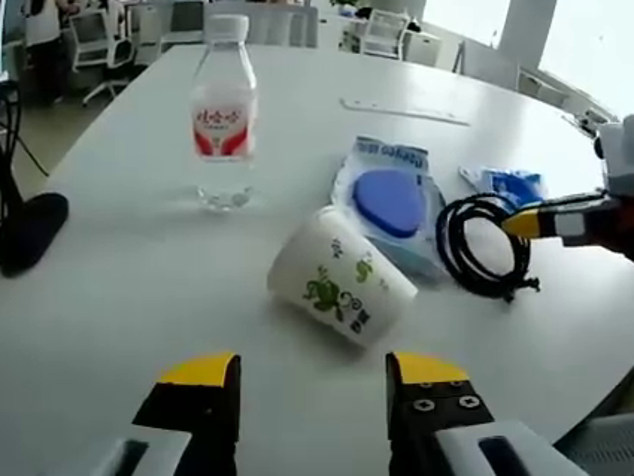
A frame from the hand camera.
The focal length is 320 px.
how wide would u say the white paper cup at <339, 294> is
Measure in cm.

8.2 centimeters

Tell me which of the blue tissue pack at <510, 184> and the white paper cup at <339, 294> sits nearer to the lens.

the white paper cup

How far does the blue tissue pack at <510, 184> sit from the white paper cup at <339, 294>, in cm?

34.9 centimeters

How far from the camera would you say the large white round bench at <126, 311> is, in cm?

19.3 centimeters

